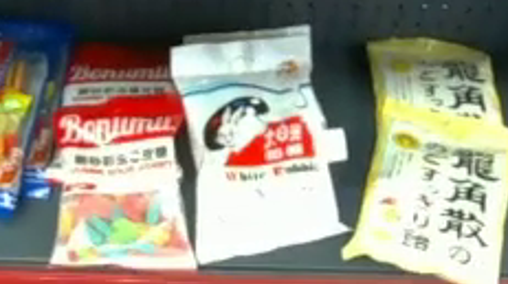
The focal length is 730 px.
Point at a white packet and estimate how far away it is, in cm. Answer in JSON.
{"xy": [262, 144], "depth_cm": 68.1}
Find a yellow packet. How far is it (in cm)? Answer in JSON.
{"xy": [429, 232], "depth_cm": 64.5}
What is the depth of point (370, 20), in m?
0.796
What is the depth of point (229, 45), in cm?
72.1
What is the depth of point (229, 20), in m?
0.801
